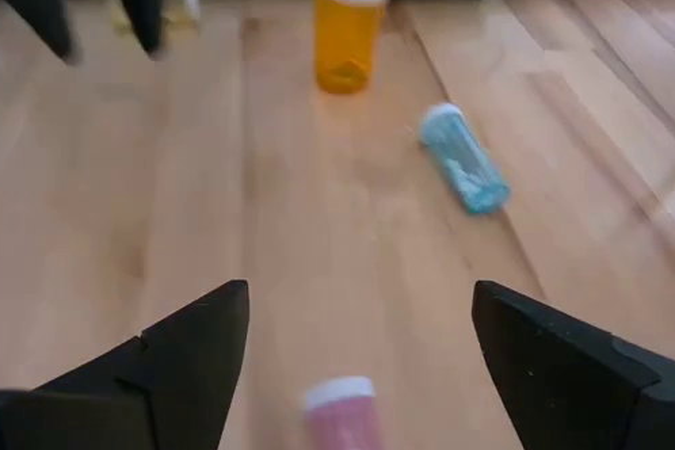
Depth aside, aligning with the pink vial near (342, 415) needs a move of 0.2 inches left and 2.4 inches down.
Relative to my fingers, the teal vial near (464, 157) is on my right.
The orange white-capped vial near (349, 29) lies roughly 7.9 inches from the fingertips.
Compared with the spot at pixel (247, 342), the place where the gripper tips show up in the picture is higher.
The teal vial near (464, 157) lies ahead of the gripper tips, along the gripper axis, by 5.5 inches.
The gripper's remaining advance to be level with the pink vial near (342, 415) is 0.9 inches.
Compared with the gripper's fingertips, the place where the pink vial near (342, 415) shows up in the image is lower.
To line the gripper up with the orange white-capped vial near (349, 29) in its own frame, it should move 0.1 inches right and 2.8 inches up.
